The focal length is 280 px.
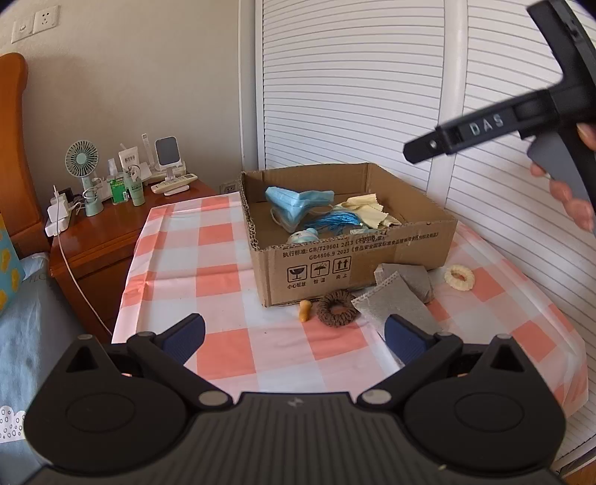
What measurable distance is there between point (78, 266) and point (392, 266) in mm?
598

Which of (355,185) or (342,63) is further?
(342,63)

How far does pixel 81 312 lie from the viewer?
1.654ft

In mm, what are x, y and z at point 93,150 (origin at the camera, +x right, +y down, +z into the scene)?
(-538, -261, 564)

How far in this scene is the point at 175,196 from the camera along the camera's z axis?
685mm

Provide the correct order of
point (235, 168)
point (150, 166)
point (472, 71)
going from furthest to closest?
point (235, 168) > point (150, 166) > point (472, 71)

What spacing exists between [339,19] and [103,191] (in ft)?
2.639

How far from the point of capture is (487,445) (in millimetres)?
34

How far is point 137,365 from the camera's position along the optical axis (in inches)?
2.97

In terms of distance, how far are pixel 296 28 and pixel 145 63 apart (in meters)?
0.501

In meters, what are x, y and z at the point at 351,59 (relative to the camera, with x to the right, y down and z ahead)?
(0.147, -0.491, 0.590)

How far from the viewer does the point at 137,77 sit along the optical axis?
67.0cm

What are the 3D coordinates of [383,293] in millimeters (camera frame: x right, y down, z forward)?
(89, 44, 270)

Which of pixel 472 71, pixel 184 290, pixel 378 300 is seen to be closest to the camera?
pixel 378 300

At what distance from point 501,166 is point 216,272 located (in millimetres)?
519

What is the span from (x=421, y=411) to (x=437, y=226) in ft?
0.942

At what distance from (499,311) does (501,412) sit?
0.310 metres

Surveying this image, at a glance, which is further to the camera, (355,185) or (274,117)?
(274,117)

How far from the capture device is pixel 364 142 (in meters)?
0.679

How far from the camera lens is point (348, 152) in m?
0.737

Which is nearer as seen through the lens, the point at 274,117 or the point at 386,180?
the point at 386,180

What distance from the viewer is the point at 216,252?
380 mm

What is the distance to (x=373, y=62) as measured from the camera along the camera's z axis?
1.794 ft
